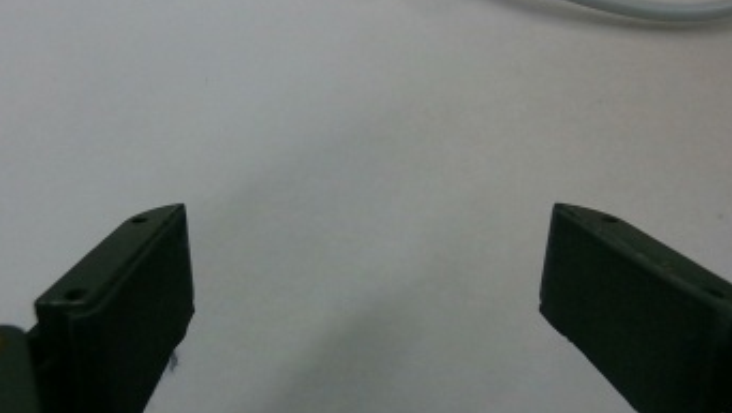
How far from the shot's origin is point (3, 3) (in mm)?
239

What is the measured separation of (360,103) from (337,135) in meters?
0.019

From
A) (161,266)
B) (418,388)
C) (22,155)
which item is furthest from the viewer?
(22,155)

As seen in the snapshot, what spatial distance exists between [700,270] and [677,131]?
0.416 ft

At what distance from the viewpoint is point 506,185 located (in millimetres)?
169

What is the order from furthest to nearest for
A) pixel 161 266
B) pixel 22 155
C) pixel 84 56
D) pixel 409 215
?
1. pixel 84 56
2. pixel 22 155
3. pixel 409 215
4. pixel 161 266

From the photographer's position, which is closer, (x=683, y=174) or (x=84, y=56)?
(x=683, y=174)

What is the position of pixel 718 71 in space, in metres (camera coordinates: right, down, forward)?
(0.137, -0.053, 0.190)

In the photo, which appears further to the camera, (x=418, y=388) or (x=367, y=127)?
(x=367, y=127)

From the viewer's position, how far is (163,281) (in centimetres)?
8.1

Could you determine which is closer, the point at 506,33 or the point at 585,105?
the point at 585,105

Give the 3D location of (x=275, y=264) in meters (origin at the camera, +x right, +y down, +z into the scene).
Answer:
(-0.031, 0.020, 0.157)

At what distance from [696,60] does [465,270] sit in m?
0.133

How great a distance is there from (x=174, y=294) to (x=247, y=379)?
6.5 centimetres

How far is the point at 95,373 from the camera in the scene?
0.202 feet

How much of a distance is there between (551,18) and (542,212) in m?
0.100

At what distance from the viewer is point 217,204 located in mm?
170

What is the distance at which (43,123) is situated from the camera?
0.636 ft

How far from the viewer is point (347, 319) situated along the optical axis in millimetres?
147

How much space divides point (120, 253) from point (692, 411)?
0.089m

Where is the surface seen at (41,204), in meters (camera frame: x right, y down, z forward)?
(-0.128, -0.001, 0.173)

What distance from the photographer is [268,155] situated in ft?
0.589

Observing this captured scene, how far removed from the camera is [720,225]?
15.8cm
